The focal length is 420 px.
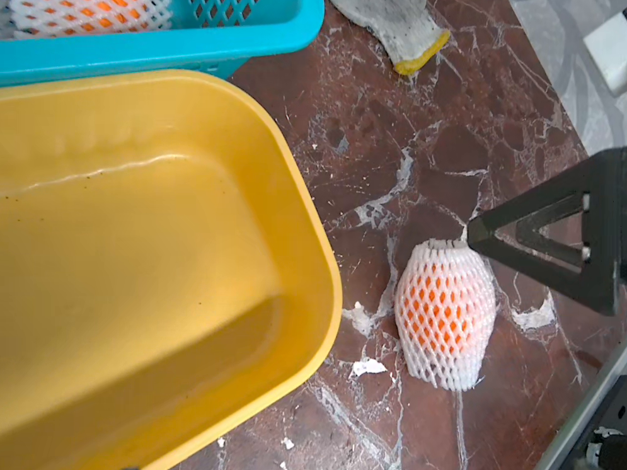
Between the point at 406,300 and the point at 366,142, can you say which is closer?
the point at 406,300

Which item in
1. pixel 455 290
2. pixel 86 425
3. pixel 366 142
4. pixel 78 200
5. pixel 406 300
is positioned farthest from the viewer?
pixel 366 142

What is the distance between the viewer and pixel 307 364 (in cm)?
21.3

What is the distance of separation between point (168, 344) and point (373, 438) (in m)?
0.148

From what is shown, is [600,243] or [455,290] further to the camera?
[455,290]

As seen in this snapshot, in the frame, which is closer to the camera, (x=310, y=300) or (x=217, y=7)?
(x=310, y=300)

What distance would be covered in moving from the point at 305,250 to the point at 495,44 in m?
0.374

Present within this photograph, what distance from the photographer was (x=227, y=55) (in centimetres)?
20.0

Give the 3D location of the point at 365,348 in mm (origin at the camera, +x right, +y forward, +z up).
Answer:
(39, 304, -77)

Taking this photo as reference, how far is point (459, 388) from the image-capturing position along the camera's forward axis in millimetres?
313

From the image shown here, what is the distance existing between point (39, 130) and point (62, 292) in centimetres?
7.9

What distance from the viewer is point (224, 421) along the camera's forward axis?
0.189m

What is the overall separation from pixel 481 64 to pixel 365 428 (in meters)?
0.371

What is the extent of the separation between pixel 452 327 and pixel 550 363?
0.163 m

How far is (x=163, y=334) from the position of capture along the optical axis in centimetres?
25.3

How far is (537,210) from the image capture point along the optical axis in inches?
7.69

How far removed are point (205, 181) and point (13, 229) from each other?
4.07 inches

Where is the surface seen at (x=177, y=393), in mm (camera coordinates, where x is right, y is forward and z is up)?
(-76, 246, -84)

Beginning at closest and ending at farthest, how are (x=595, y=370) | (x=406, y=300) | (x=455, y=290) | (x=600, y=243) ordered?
(x=600, y=243)
(x=455, y=290)
(x=406, y=300)
(x=595, y=370)

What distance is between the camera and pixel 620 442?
33.5 centimetres

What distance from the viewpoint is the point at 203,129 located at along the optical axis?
0.268 meters

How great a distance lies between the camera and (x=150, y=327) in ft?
0.824

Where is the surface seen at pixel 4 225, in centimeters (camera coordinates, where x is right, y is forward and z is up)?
(-15.7, 23.5, 0.4)
